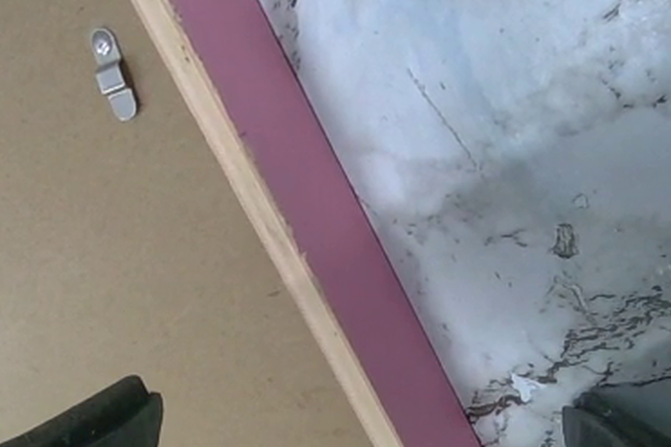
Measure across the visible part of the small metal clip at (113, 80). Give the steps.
Real size ≈ 2.5 cm
Edges: (96, 29), (126, 120)
Size in the image = sqrt((126 - 96)^2 + (120 - 29)^2) = 96 px
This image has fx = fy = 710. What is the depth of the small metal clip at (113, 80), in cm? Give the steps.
Distance from the camera = focal length * real size / size in the image = 710 * 2.5 / 96 = 18.5 cm
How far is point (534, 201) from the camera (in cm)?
13.0
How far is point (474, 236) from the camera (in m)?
0.147
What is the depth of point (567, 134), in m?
0.117
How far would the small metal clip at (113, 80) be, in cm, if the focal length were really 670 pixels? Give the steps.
Distance from the camera = focal length * real size / size in the image = 670 * 2.5 / 96 = 17.4 cm
